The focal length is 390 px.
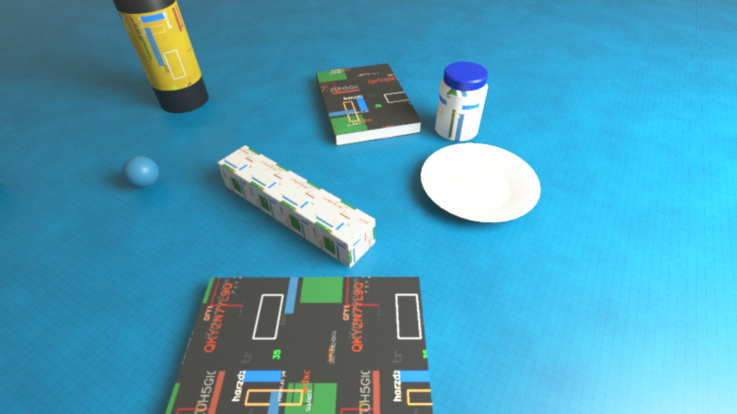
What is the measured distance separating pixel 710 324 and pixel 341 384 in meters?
0.342

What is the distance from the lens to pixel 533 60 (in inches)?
28.57

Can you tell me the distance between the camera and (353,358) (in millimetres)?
330

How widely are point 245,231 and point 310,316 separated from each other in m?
0.145

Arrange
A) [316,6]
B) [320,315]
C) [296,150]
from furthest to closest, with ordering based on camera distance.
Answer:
[316,6]
[296,150]
[320,315]

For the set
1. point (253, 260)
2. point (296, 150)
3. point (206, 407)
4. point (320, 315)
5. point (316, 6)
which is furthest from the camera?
point (316, 6)

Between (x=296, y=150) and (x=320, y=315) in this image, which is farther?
(x=296, y=150)

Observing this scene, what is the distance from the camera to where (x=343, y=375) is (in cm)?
32.0

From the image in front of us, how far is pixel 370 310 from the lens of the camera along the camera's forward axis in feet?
1.182

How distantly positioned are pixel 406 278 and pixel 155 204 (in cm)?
32.1

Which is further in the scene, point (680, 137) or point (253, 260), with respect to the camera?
point (680, 137)

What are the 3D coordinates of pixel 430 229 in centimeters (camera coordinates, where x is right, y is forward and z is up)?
(7.1, 44.6, -2.6)

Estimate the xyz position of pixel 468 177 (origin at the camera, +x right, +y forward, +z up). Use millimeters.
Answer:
(127, 499, 37)

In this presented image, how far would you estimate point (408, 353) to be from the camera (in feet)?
1.090

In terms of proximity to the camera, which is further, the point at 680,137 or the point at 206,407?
the point at 680,137

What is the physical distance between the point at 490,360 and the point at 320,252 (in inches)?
7.80

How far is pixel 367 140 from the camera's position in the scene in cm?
56.1

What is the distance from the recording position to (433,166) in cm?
50.0

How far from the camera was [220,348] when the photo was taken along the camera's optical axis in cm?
33.7

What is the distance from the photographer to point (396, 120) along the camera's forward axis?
0.563 meters

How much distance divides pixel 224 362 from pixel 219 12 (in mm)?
853

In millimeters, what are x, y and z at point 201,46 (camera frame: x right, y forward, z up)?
(-334, 787, 323)

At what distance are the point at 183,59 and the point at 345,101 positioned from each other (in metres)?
0.243
